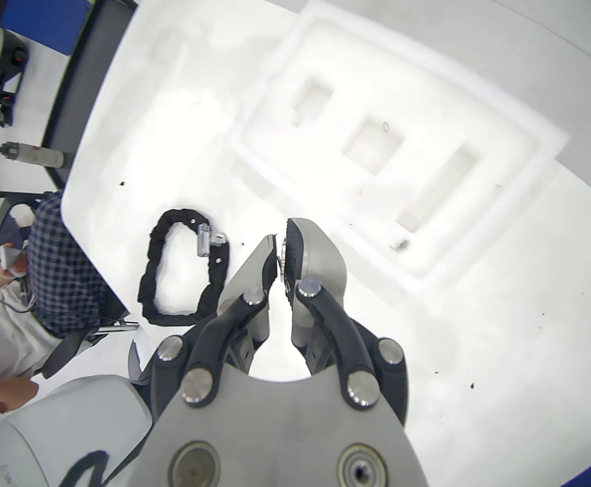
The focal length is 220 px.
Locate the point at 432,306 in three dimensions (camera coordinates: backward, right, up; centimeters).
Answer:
(-25.8, 17.6, -9.1)

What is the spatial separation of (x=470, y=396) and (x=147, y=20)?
31.10 inches

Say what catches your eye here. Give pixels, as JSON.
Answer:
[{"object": "chain lock", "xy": [157, 263]}]

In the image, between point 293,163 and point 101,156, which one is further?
point 101,156

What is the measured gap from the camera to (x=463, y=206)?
0.21 meters

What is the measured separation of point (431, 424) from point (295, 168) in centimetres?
37.7

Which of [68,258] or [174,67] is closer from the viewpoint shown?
[174,67]

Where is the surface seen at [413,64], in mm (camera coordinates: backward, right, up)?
(-215, 130, 174)

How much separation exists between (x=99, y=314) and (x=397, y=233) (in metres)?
0.88

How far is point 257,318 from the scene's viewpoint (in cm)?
8.2

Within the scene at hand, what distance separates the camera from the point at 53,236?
52.0cm

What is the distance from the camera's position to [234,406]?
55 millimetres

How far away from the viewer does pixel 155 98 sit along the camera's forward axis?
38.7cm

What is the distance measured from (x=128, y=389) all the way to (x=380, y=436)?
0.59 m

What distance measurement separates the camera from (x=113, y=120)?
43.2 centimetres

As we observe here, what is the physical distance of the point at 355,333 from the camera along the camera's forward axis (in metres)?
0.07

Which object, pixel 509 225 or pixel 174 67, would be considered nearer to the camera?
pixel 509 225

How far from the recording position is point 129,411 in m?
0.40
